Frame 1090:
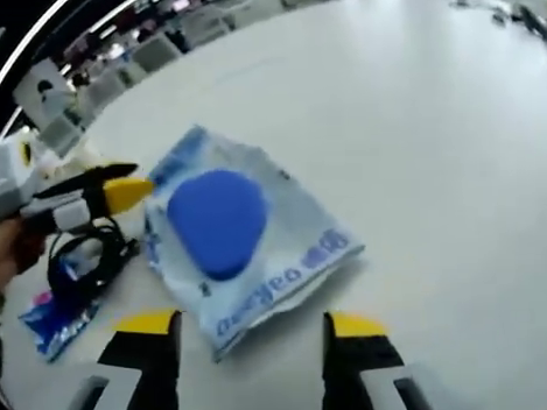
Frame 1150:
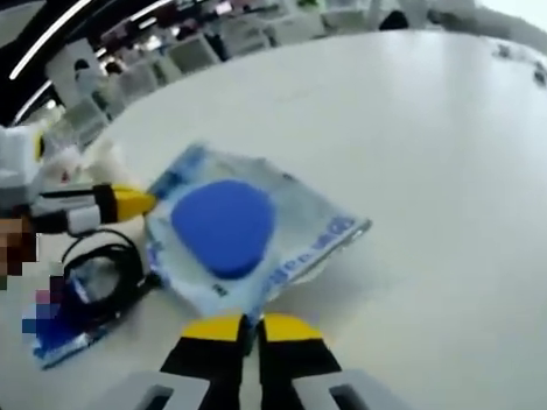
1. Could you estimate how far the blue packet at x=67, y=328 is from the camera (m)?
0.167 meters
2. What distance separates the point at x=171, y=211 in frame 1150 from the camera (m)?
0.220 meters
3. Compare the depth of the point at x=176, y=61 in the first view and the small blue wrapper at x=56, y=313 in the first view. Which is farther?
the point at x=176, y=61 in the first view
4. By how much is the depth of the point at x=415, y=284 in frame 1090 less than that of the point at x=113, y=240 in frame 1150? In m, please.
0.139 meters
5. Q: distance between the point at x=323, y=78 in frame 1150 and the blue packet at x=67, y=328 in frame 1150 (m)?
0.577 meters
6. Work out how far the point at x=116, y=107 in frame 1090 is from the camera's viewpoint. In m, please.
0.716 meters
